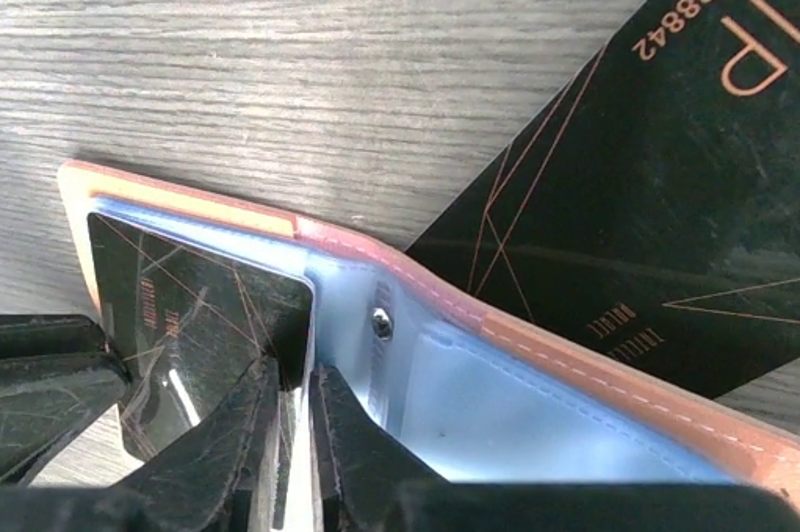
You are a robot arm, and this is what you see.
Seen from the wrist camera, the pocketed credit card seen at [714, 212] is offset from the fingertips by 6 cm right.
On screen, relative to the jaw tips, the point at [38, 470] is lower.
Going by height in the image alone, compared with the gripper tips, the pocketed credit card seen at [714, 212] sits higher.
